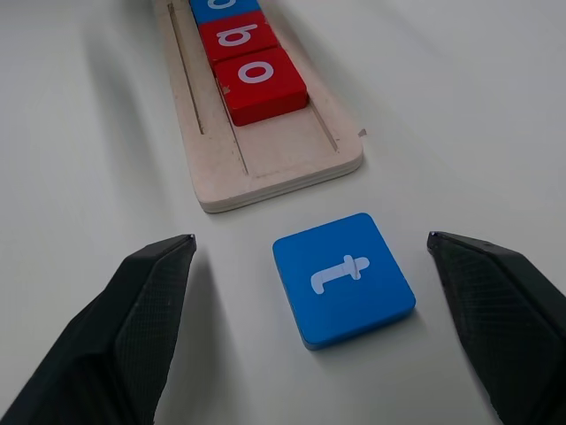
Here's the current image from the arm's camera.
I want to know how far point <242, 37> is from the camera.
Its depth is about 157 mm.
How long would a straight line from point <220, 369> to point <128, 315> be?
Somewhere around 43 mm.
Distance of point <550, 253> relative to point <470, 253>?
Just about 47 mm.
Estimate how far from the lens point <470, 253> is.
Depth: 81 mm.
Does the camera see point <251, 166> at a greater distance than point <220, 369>?
Yes.
How much further from the camera does point <191, 106> appear to be than point <550, 253>?
Roughly 39 mm.
